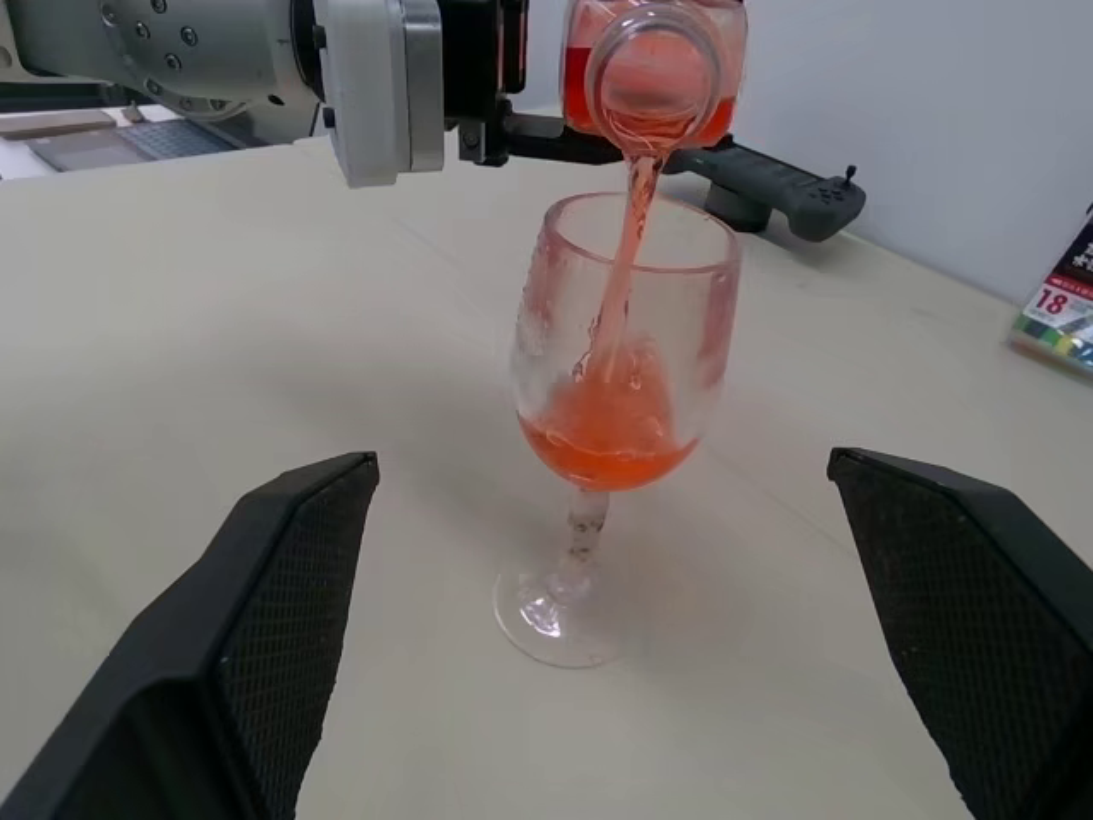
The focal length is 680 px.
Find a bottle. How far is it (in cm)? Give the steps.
Pixel: (636, 103)
Opposite edges: (562, 77), (742, 77)
Size in pixels = 742 - 562 = 180 px
True size ≈ 5.0 cm
Distance = focal length * true size / size in pixels = 680 * 5.0 / 180 = 18.9 cm
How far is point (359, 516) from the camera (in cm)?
9.5
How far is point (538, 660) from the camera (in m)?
0.27
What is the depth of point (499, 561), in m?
0.30
